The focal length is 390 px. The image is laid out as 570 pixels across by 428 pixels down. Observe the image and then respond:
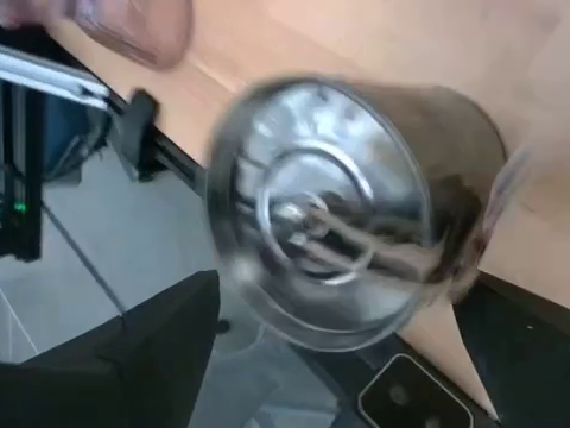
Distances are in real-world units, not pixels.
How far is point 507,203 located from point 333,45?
0.349 ft

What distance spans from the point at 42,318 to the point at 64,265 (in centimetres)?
93.2

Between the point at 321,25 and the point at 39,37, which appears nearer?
the point at 321,25

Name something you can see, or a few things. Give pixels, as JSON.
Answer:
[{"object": "silver candle stick holder", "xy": [336, 213]}]

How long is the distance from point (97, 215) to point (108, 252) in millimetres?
216

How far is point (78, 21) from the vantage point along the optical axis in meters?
0.23

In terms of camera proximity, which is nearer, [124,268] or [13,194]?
[13,194]

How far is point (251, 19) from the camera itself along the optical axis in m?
0.21

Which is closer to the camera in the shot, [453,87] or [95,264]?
[453,87]

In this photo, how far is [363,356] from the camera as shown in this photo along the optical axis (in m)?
0.18

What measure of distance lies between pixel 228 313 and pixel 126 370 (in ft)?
5.01

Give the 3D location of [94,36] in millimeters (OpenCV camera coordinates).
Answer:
(-115, -108, 238)

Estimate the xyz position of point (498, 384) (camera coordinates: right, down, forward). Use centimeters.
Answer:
(4.7, 3.8, 8.2)

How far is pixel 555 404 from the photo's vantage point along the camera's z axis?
0.214 ft

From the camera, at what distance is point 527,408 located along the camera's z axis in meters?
0.07

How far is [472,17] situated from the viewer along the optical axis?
0.467 feet

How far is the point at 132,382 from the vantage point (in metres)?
0.06

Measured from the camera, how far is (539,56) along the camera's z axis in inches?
5.17
